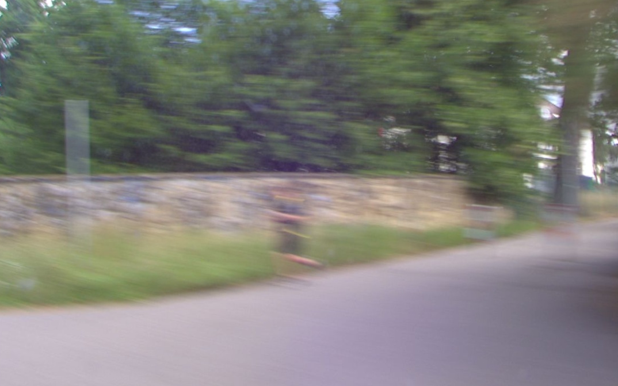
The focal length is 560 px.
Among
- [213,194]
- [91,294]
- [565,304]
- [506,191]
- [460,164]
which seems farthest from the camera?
[460,164]

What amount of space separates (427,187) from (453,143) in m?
2.06

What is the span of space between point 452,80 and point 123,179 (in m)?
9.49

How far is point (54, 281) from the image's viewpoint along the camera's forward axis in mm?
7895

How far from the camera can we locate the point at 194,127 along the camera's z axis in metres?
14.2

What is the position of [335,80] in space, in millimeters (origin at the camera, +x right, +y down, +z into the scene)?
(753, -3077, 16120)

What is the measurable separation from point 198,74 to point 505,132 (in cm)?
940

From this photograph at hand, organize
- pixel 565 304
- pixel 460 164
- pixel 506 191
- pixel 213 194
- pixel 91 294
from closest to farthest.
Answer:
pixel 565 304
pixel 91 294
pixel 213 194
pixel 506 191
pixel 460 164

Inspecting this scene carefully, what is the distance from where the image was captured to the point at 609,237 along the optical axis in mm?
14981

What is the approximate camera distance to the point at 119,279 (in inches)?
320

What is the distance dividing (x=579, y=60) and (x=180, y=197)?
9.08 m

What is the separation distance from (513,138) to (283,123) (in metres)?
7.59

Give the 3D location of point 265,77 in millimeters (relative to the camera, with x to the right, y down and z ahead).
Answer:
(-1136, -2901, 14833)

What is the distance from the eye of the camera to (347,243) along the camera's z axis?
10678 millimetres

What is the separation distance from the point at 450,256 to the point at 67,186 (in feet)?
28.5

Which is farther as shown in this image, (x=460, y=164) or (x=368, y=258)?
(x=460, y=164)

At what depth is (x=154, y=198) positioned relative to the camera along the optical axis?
13.3 m

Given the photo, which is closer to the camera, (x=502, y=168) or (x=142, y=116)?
(x=142, y=116)

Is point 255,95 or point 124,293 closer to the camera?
point 124,293

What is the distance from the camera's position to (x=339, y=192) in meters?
14.8

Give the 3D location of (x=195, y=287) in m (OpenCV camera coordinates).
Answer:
(-1.68, 1.37, 8.43)

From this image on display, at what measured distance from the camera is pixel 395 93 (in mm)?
14907

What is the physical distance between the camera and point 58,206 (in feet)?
42.6
